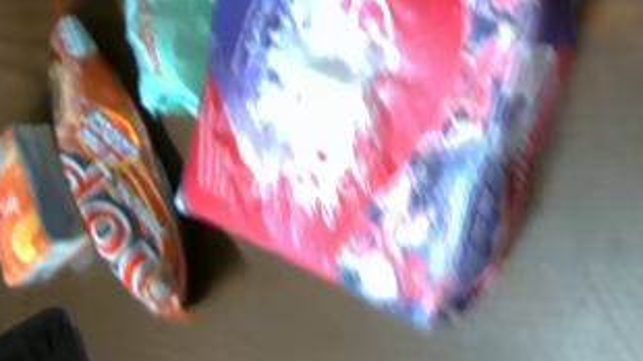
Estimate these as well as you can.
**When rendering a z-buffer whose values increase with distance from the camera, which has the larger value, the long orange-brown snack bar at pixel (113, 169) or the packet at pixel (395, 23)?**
the long orange-brown snack bar

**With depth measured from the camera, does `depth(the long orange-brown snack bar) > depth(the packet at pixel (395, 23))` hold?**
yes

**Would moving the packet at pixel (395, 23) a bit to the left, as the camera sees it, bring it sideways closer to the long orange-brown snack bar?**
yes

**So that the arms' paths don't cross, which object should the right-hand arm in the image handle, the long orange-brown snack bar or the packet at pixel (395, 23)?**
the packet

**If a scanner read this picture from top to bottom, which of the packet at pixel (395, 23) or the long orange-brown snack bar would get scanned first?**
the packet

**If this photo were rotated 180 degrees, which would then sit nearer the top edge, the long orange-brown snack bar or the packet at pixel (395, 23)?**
the long orange-brown snack bar

